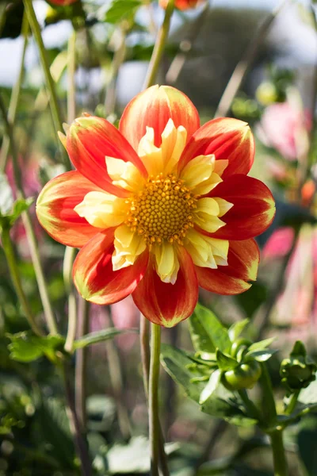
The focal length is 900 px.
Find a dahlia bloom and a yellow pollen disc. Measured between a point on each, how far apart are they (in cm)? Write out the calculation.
Dahlia bloom: at (158, 207), depth ≈ 38.3 cm
Yellow pollen disc: at (162, 210), depth ≈ 38.4 cm
Gap across the image ≈ 0.2 cm
Depth gap = 38.4 − 38.3 = 0.1 cm
Total distance = √(gap across the image² + depth gap²) = √(0.2² + 0.1²) = 0.2 cm
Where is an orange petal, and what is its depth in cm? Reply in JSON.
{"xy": [168, 293], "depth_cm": 36.8}
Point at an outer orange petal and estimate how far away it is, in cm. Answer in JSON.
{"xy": [158, 113], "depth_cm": 36.8}
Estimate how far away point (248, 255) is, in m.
0.372
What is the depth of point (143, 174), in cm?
37.5
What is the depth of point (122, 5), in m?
0.470
